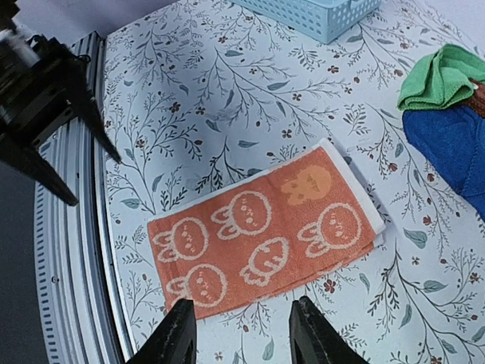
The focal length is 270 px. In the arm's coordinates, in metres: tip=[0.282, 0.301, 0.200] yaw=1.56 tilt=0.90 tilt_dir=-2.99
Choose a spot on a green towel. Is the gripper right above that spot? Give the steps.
Green towel: pixel (437, 84)
Where the gripper would land: (278, 297)
Gap right in the picture ≈ 0.205 m
Gap up in the picture ≈ 0.194 m
Picture right, in the arm's axes = (cos(yaw), sin(yaw)) = (cos(1.56), sin(1.56)) = (0.011, 1.000)
Picture up, in the arm's axes = (-sin(yaw), cos(yaw)) = (-1.000, 0.011)
Move = gap right × picture right + gap up × picture up = 0.205 × (0.011, 1.000) + 0.194 × (-1.000, 0.011) = (-0.192, 0.207) m
Goal = tip + move = (0.282, 0.301) + (-0.192, 0.207) = (0.090, 0.508) m
Length of the move = √((-0.192)² + 0.207²) = 0.282 m
Lined up (within 0.02 m)? 0.282 ≥ 0.02, so no
